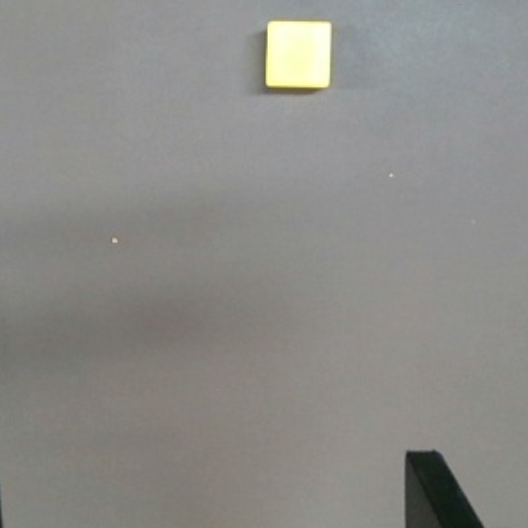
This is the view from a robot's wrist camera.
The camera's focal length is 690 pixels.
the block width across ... 52 mm
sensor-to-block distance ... 535 mm
